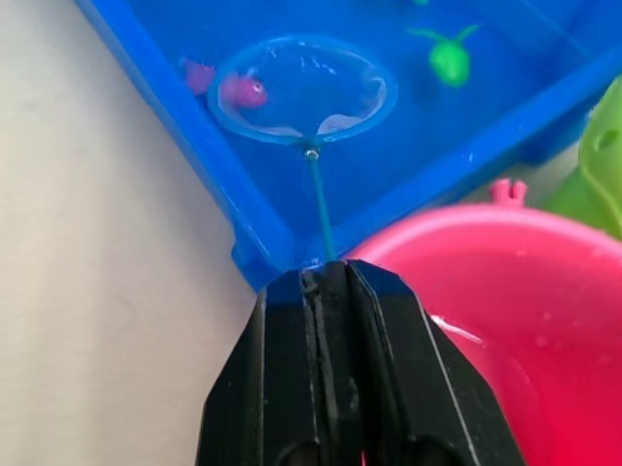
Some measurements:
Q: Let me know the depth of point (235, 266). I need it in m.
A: 0.210 m
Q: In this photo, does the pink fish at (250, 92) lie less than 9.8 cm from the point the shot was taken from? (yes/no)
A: No
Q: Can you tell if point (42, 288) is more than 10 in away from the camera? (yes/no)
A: No
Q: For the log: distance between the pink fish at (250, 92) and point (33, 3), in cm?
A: 15.1 cm
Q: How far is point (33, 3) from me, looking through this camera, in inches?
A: 10.5 in
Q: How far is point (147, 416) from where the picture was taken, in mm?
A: 187 mm
